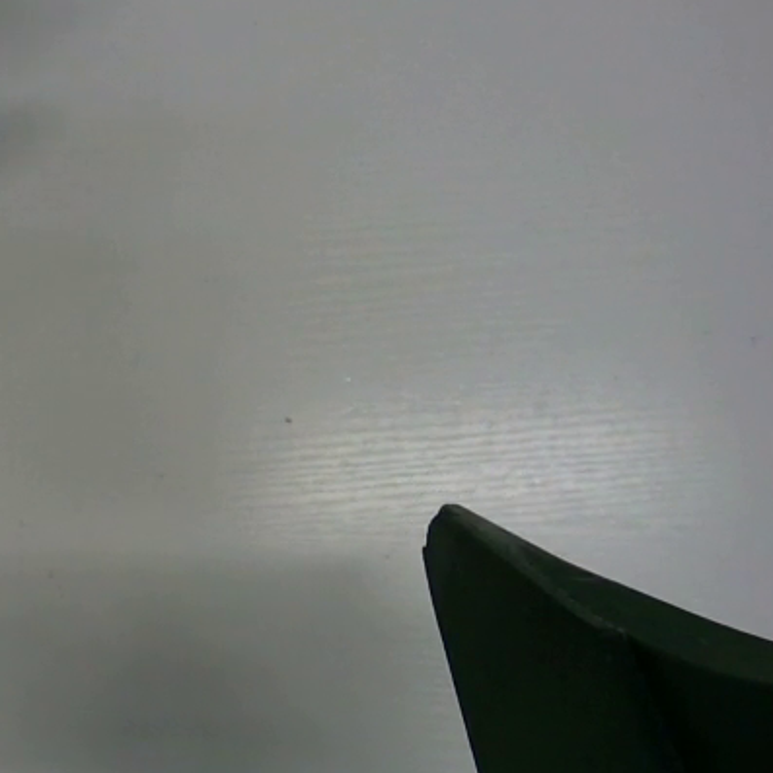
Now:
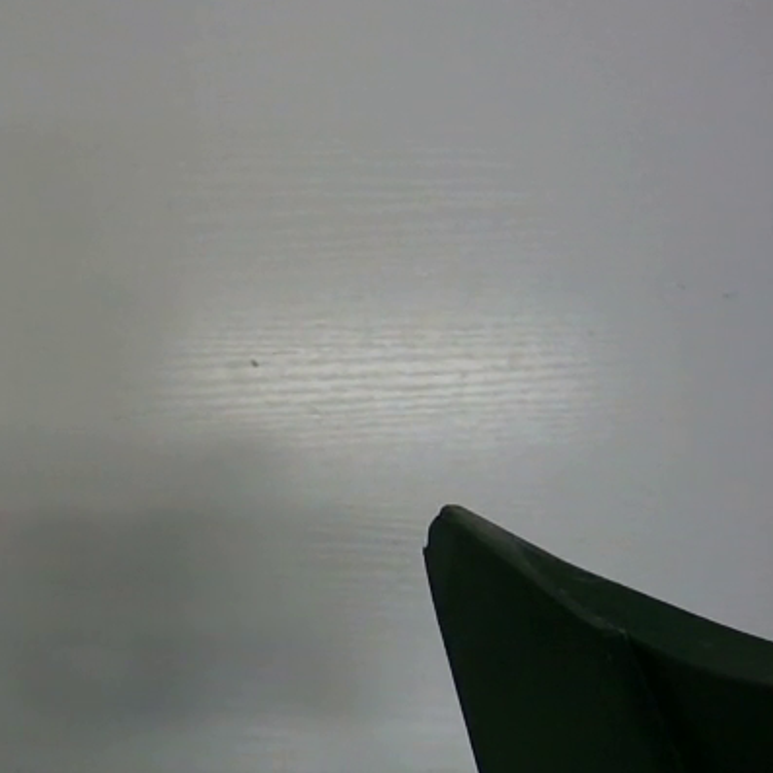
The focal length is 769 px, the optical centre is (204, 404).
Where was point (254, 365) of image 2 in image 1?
[288, 421]
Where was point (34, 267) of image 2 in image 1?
[85, 341]
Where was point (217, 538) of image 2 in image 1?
[257, 588]
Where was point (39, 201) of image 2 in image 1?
[90, 282]
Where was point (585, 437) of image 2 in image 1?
[619, 481]
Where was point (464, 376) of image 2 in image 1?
[492, 425]
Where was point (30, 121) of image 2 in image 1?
[82, 214]
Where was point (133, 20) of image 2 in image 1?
[171, 123]
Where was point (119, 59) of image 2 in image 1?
[159, 157]
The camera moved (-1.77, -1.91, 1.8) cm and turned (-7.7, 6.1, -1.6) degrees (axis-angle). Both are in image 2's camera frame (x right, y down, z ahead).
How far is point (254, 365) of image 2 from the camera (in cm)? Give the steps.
Same point in image 1: (288, 421)
Lens distortion: small
With the camera's turn undone = (288, 421) rotated by (7.7, -6.1, 1.6) degrees = (207, 319)
Shift in x = 207 - 254 = -47 px
Pixels from centre = 207 - 204 = 3 px
Depth = (focal length * move right - pixels from centre * move ahead) / shift = (769 * (-1.77) - 3 * 1.8) / (-47) = (-1361.13 - 5.4) / (-47) = -1366.53 / (-47) = 29.1 cm
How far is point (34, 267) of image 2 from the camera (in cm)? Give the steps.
Same point in image 1: (85, 341)
Lens distortion: small
With the camera's turn undone = (85, 341) rotated by (7.7, -6.1, 1.6) degrees = (-1, 228)
Shift in y = 228 - 267 = -39 px
Pixels from centre = 228 - 404 = -176 px
Depth = (focal length * move down - pixels from centre * move ahead) / shift = (769 * (-1.91) - (-176) * 1.8) / (-39) = (-1468.79 - (-316.8)) / (-39) = -1151.99 / (-39) = 29.5 cm
